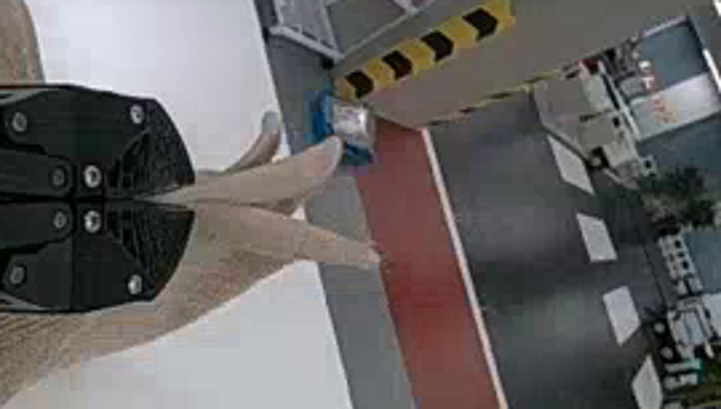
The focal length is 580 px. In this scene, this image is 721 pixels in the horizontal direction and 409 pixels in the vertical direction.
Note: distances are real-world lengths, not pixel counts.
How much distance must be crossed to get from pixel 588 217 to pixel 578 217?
24.46 inches

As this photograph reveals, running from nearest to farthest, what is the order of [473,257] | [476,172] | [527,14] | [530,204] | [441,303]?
1. [527,14]
2. [441,303]
3. [473,257]
4. [476,172]
5. [530,204]

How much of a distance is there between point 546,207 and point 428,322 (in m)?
2.957

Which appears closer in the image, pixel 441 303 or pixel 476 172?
pixel 441 303

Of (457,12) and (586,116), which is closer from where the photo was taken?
(457,12)

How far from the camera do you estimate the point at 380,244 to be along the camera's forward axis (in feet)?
8.139

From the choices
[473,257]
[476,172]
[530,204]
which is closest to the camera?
[473,257]

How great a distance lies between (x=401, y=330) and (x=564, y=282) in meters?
2.865

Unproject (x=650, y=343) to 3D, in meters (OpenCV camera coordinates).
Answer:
(3.783, 1.814, 7.385)

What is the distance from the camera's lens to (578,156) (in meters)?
7.738

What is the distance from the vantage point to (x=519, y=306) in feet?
12.022

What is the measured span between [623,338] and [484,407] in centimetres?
401.5

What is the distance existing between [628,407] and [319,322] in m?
5.622

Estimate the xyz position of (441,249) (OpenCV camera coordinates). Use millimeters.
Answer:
(423, 234, 2985)

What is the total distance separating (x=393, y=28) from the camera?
7.540 feet

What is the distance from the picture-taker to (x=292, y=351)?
0.492 metres

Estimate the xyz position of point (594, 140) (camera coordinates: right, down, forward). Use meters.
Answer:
(3.233, -0.885, 7.842)

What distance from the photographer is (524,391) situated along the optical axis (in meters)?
3.261

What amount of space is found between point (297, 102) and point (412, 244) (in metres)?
0.901

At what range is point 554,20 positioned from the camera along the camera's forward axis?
2193mm

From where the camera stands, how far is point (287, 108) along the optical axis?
2.152m

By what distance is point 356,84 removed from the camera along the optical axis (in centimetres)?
242.5

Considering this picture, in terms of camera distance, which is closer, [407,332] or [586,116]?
[407,332]
